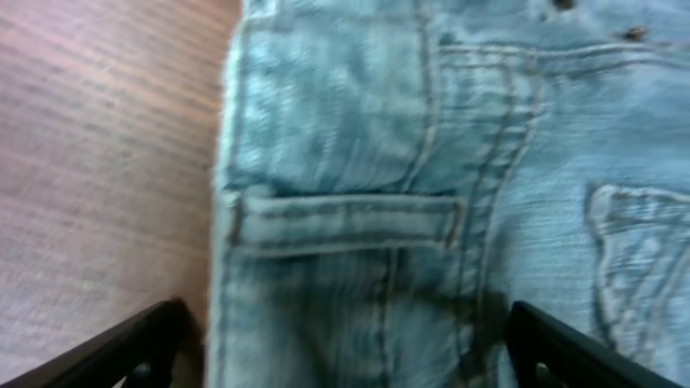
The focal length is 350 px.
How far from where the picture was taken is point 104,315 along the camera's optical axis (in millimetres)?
95

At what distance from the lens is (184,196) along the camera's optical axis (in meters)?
0.098

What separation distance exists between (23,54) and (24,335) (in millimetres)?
72

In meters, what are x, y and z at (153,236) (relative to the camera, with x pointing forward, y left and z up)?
(0.097, 0.053, -0.012)

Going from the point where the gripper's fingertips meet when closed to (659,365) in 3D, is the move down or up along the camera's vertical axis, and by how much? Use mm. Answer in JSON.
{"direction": "down", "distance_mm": 24}

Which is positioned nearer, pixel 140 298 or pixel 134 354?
pixel 134 354

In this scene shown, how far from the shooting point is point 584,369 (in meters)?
0.066

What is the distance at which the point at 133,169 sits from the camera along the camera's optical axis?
0.308 feet

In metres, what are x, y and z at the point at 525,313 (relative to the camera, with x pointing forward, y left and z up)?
(0.086, -0.045, -0.029)

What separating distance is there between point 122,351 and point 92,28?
0.079 m

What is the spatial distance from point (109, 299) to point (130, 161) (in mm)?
38

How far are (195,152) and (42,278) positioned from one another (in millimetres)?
51

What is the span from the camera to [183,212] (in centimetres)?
9.8

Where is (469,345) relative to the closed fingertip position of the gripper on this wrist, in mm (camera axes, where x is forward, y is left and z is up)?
(8, -38, -11)

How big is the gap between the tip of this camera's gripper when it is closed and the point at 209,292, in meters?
0.040

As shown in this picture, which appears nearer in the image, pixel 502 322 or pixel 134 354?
pixel 134 354

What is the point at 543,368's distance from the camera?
0.266ft

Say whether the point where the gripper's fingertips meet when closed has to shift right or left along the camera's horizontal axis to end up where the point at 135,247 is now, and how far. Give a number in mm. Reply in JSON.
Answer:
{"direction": "left", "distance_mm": 57}

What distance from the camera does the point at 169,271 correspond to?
99mm

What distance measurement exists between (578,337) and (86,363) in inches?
3.74

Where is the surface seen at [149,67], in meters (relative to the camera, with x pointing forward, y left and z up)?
(0.092, 0.052, 0.034)

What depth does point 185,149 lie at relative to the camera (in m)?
0.097

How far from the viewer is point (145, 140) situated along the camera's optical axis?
94 millimetres

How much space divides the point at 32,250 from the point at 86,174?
24mm
